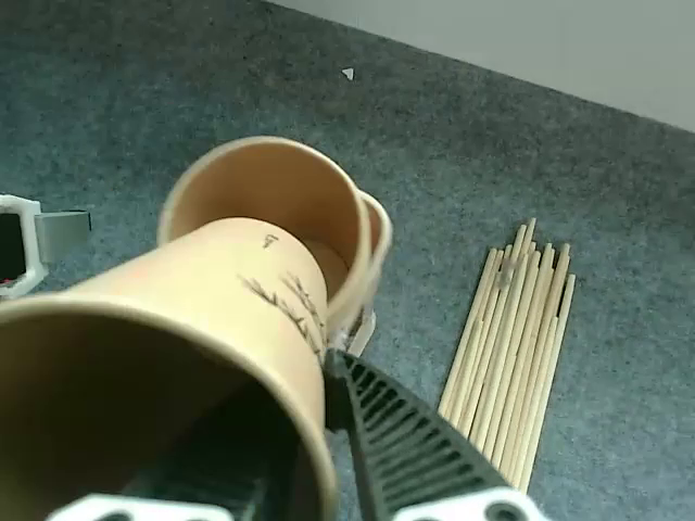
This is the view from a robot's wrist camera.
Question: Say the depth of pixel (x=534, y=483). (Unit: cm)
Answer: 32.5

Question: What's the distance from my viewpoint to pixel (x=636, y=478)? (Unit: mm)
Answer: 329

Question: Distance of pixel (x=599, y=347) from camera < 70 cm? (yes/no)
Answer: Yes.

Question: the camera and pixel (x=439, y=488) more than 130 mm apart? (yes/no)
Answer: No.

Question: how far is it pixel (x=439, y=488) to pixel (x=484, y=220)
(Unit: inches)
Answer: 12.7

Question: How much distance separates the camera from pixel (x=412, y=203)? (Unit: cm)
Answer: 38.5

